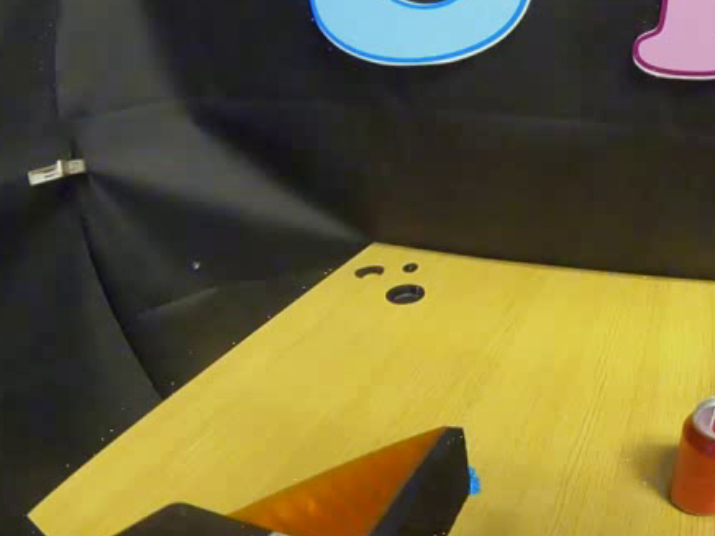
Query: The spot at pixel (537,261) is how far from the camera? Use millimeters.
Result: Approximately 684 mm.
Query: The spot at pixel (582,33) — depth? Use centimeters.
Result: Approximately 46.0 cm.
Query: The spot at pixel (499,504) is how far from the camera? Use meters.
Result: Approximately 0.385 m.
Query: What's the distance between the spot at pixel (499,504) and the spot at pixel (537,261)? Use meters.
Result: Approximately 0.406 m.
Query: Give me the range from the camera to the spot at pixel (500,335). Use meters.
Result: Approximately 0.594 m.
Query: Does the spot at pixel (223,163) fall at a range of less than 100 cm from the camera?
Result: Yes.
